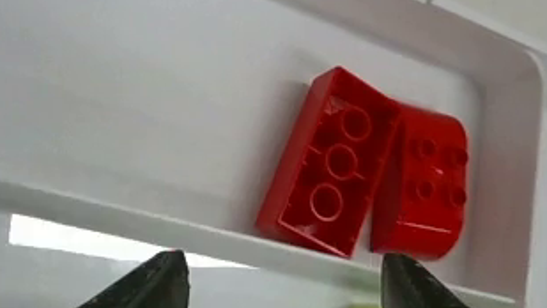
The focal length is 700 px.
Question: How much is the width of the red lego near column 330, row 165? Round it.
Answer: Roughly 4 cm.

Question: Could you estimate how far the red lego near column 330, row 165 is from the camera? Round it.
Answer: Its depth is about 25 cm.

